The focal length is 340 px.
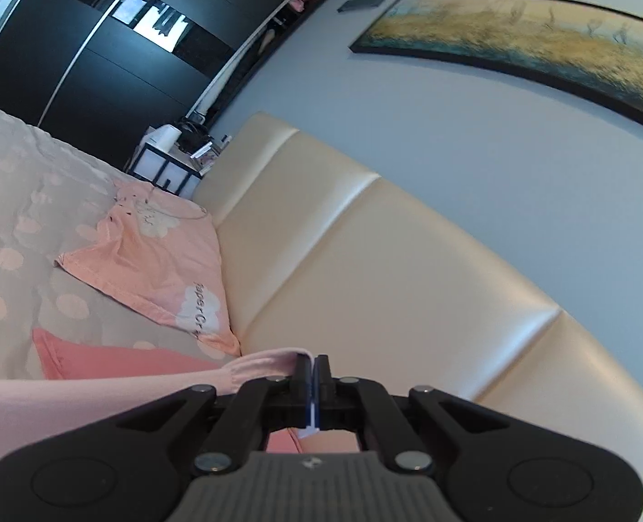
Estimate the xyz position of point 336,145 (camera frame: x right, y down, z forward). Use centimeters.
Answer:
(5.1, -37.9, 106.6)

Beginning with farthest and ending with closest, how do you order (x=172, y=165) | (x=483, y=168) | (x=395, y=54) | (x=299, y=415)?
(x=172, y=165), (x=395, y=54), (x=483, y=168), (x=299, y=415)

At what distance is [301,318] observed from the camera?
671mm

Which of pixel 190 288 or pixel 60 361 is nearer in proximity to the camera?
pixel 60 361

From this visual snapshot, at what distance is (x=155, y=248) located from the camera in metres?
0.73

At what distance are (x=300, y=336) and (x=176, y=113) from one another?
6.045 feet

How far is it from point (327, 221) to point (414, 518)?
0.71m

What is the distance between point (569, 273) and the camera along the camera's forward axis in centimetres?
48.9

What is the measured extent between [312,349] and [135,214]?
56.1 cm

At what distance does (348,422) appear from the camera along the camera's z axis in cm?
8.7

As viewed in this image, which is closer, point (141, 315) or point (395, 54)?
point (141, 315)

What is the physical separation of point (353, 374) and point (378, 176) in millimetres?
409

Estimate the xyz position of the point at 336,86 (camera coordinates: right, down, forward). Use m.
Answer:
(0.062, -0.695, 1.228)

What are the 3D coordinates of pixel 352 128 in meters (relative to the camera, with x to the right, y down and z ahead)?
(0.100, -0.433, 1.051)

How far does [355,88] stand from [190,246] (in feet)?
2.66

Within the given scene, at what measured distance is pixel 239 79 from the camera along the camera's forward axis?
1.96 m

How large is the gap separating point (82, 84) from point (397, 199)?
2011 millimetres

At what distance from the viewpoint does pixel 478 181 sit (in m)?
0.69

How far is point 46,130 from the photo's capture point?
57.28 inches

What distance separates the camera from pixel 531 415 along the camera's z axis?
341 millimetres

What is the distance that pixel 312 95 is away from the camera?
1315 mm

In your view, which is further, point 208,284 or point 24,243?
point 208,284

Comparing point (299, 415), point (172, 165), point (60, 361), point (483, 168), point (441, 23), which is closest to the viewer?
point (299, 415)
